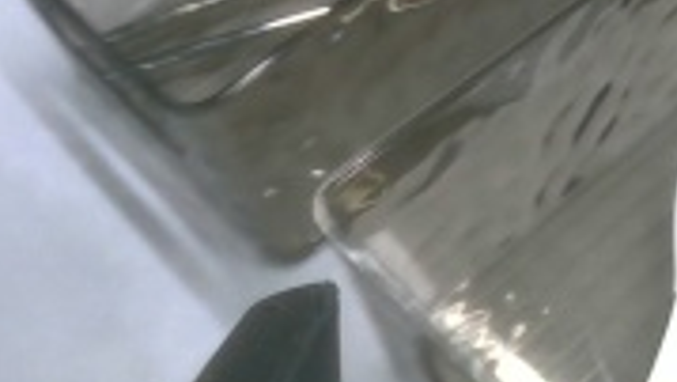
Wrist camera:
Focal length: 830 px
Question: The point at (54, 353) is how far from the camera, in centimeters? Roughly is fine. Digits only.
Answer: 27

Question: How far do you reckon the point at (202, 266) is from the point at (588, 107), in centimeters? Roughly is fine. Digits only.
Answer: 13

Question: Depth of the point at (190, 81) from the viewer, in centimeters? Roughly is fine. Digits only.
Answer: 33

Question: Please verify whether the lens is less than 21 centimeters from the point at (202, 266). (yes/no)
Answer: no

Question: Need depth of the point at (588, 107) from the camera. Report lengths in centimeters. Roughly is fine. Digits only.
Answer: 24

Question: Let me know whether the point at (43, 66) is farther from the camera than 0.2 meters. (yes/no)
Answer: yes

